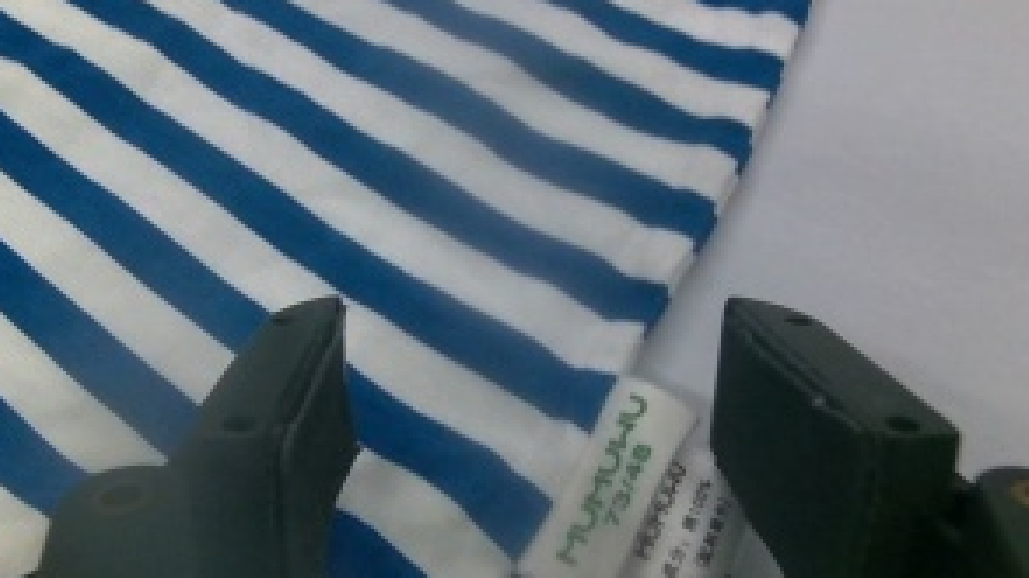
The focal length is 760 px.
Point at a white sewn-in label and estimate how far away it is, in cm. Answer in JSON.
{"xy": [572, 562], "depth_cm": 10.3}
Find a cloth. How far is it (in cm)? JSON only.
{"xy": [127, 113], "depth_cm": 14.8}
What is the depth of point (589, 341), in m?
0.120
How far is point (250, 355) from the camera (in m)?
0.081
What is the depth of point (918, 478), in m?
0.064
